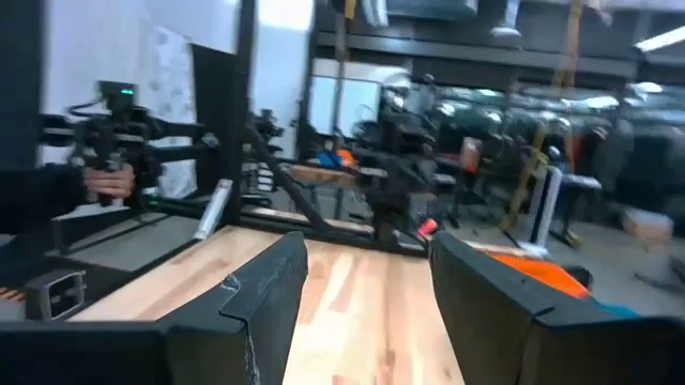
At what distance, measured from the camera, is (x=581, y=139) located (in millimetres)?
4127

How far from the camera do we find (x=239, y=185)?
797 mm

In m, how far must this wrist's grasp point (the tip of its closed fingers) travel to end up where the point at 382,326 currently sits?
0.41

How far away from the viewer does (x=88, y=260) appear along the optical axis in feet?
7.83

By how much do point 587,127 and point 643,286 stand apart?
1.91 m

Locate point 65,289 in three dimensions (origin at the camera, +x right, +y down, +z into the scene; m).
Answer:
(-0.316, 0.116, 0.396)

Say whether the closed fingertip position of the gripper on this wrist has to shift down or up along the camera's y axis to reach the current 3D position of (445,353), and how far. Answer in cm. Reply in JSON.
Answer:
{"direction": "down", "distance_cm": 18.8}

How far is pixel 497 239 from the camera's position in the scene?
12.187ft

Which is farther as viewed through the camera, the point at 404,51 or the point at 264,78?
the point at 404,51

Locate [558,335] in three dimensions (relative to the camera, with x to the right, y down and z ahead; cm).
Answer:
(3.5, 2.3, 5.5)

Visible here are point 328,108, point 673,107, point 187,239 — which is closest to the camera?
point 187,239

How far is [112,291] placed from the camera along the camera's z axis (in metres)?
0.47

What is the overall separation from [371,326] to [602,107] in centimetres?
480.9

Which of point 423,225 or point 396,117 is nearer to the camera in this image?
point 396,117

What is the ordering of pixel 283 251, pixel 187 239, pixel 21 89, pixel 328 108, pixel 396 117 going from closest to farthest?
pixel 283 251, pixel 396 117, pixel 187 239, pixel 21 89, pixel 328 108

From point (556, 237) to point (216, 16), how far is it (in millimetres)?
4708

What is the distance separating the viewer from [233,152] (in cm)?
77.8

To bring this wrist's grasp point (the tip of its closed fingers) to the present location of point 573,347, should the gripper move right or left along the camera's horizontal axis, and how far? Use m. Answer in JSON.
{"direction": "right", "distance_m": 0.024}

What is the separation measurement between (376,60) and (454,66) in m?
0.93

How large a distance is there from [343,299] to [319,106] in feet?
10.28

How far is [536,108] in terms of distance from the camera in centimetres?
411.3

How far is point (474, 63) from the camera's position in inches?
161.03

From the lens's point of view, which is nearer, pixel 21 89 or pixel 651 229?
pixel 21 89

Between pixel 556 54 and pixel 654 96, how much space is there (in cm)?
120.9

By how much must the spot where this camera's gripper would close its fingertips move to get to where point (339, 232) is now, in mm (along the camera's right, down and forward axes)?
(-12, 80, 675)

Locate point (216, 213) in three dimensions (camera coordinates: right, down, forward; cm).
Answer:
(-26.7, 5.3, 75.2)

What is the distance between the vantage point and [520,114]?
4146mm
